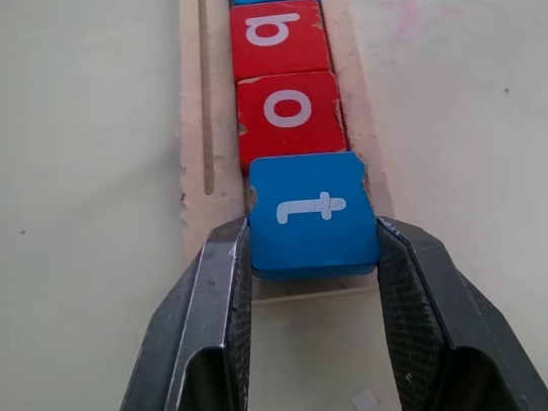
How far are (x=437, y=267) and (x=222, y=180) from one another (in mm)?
70

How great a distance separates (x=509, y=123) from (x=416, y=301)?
0.290ft

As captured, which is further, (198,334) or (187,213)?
(187,213)

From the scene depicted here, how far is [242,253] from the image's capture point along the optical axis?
8.0cm

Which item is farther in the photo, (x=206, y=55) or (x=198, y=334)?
(x=206, y=55)

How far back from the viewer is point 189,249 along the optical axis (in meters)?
0.115

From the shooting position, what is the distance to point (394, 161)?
122 millimetres

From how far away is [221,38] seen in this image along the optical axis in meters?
0.141

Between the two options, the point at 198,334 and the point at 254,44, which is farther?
the point at 254,44

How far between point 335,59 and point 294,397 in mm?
104

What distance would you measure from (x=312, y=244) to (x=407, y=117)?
0.060 m

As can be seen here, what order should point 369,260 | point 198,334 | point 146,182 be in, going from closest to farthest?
point 198,334, point 369,260, point 146,182

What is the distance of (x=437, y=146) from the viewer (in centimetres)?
12.4

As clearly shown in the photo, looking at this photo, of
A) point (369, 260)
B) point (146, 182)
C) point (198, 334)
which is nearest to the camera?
point (198, 334)

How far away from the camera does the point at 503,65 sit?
0.134 metres

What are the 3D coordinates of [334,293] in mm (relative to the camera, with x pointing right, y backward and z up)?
(16, -108, -24)

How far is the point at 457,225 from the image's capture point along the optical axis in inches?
4.50

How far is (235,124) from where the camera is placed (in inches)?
5.00

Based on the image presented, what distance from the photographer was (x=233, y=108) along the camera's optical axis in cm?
12.9

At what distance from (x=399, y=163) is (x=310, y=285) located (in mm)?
47

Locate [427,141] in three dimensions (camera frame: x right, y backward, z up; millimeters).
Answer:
(48, -124, 20)

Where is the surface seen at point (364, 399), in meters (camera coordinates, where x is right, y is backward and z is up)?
(0.021, -0.092, -0.045)

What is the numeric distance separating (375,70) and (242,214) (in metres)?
0.068
